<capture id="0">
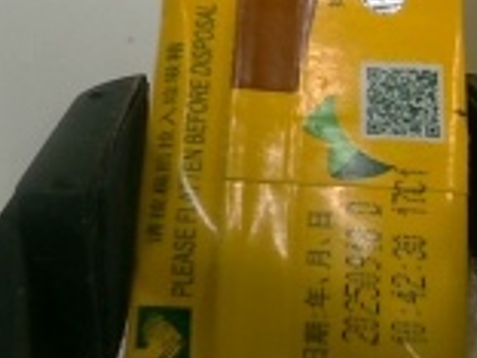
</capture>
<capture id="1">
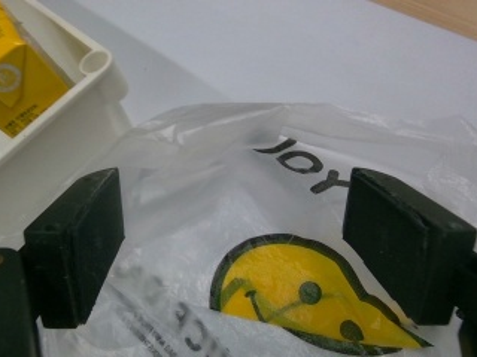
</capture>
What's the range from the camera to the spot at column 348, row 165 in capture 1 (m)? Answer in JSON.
{"value_m": 0.198}
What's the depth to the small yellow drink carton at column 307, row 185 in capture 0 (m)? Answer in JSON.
{"value_m": 0.093}
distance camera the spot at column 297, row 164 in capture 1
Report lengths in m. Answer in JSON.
{"value_m": 0.199}
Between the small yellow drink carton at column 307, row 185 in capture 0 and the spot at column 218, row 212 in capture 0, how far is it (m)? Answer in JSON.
{"value_m": 0.013}
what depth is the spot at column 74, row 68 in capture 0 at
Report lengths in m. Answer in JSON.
{"value_m": 0.201}
